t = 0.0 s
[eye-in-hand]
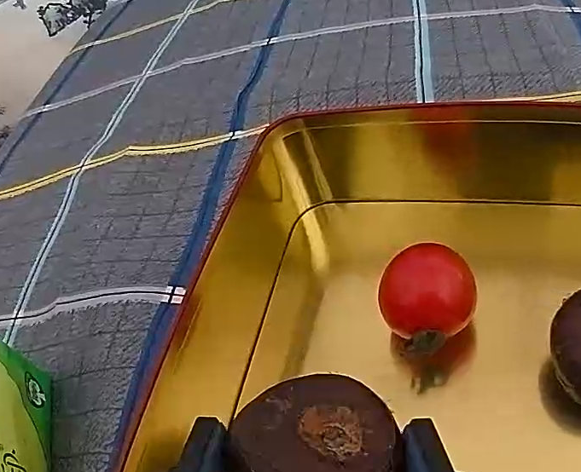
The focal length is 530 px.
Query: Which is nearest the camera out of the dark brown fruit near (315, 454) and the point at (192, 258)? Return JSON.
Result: {"answer": "dark brown fruit near (315, 454)"}
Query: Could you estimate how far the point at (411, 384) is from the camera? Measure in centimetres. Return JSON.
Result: {"answer_cm": 16.2}
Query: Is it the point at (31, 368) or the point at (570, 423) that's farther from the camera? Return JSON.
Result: {"answer": "point at (31, 368)"}
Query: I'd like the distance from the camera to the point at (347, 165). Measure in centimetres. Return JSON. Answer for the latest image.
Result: {"answer_cm": 20.2}
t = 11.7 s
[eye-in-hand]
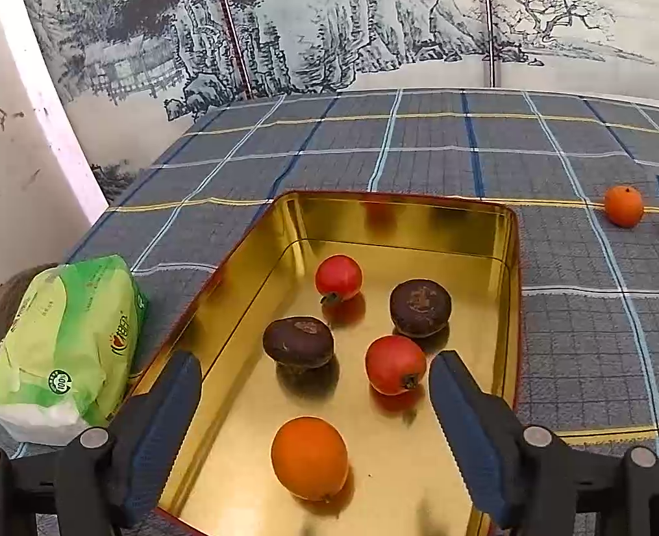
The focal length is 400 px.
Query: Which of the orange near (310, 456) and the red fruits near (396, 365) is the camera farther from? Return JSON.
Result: {"answer": "red fruits"}
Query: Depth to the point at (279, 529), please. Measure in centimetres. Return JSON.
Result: {"answer_cm": 16.6}
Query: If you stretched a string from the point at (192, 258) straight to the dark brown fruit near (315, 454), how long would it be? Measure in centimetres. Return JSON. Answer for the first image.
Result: {"answer_cm": 14.2}
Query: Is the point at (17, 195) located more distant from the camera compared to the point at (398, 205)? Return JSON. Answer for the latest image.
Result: {"answer": true}
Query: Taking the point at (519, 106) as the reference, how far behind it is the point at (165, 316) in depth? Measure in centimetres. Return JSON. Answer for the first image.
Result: {"answer_cm": 4.5}
